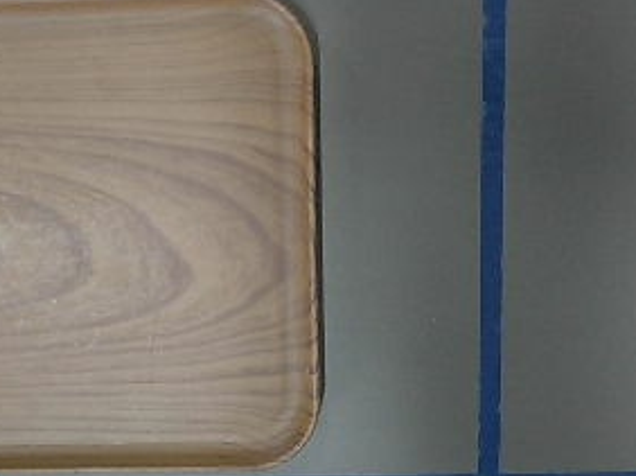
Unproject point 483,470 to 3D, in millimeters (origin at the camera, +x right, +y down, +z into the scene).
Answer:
(79, 111, 515)

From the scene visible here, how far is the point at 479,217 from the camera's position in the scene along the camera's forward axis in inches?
19.23

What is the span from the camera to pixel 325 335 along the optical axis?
19.56 inches

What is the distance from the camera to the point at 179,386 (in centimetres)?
49.7

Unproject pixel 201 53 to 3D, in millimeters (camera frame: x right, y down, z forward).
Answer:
(-52, -83, 464)

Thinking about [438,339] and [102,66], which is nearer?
[102,66]

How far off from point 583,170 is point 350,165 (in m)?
0.10

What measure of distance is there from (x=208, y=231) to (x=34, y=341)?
0.327ft

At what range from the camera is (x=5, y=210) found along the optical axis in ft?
1.56

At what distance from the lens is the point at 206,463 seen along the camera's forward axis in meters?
0.51

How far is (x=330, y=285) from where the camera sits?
0.49m

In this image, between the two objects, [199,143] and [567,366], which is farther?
[567,366]

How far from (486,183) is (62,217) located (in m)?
0.20

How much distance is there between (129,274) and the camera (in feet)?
1.59

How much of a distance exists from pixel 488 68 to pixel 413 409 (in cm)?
16.3

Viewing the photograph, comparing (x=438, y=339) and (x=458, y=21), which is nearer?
(x=458, y=21)

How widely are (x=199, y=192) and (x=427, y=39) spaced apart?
0.403ft

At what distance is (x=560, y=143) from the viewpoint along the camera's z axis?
0.48m

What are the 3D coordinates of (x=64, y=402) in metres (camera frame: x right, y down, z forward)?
(-0.122, 0.080, 0.496)

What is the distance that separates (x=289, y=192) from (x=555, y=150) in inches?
4.75

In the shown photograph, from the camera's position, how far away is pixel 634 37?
47.5 centimetres
